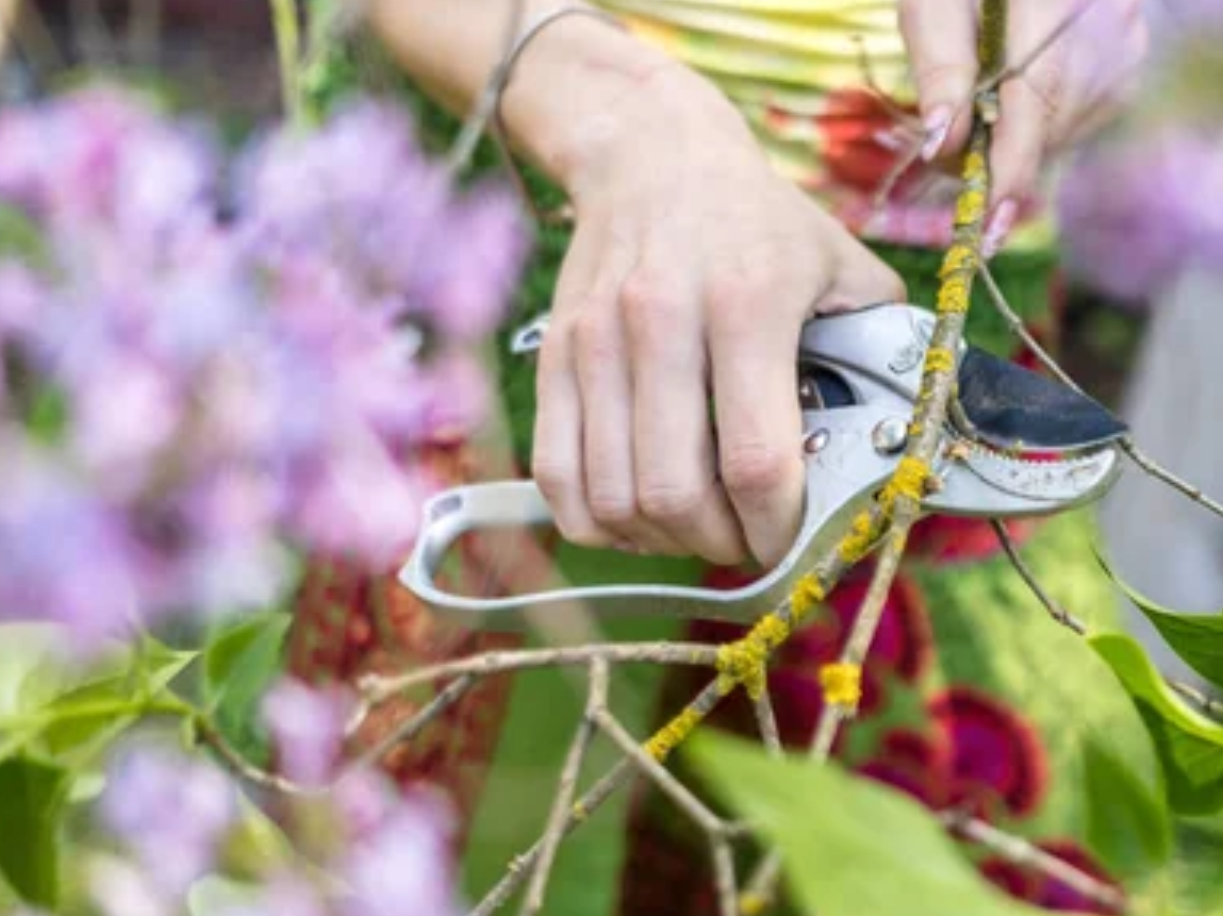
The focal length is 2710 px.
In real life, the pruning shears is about 21 cm long.
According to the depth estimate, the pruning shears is 78 cm from the camera.
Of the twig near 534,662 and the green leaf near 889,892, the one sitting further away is the twig.
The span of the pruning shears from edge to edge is 6 cm.
